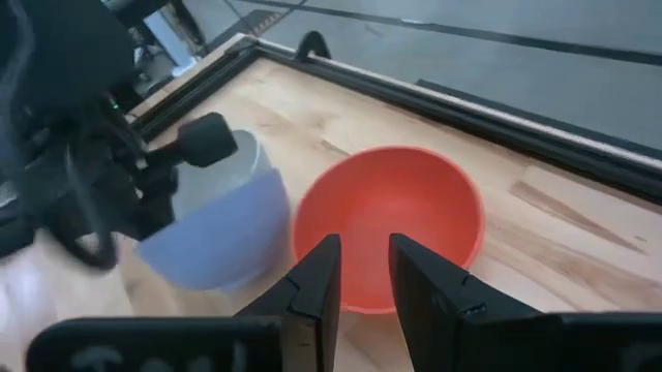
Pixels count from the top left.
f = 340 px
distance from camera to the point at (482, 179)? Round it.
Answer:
33 centimetres
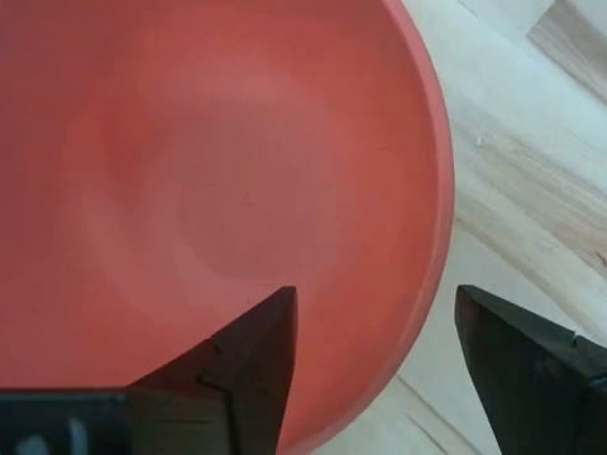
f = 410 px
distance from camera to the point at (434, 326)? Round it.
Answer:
15 centimetres
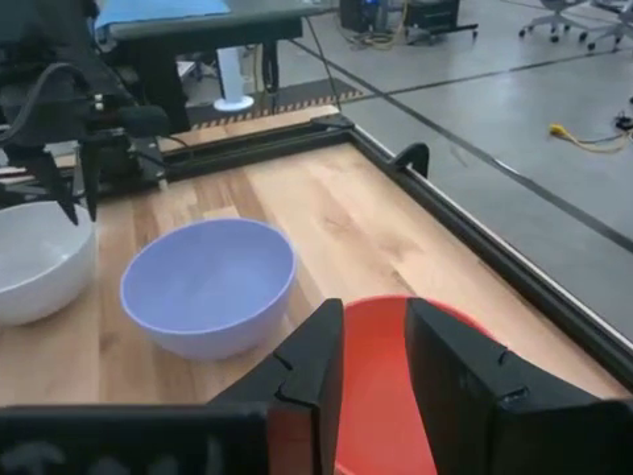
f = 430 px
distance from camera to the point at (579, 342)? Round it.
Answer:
37 centimetres
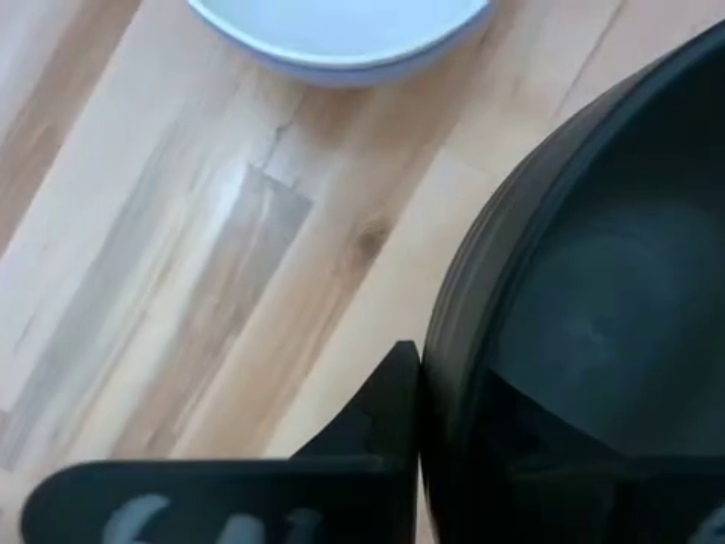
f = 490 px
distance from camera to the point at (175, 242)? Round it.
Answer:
27 centimetres
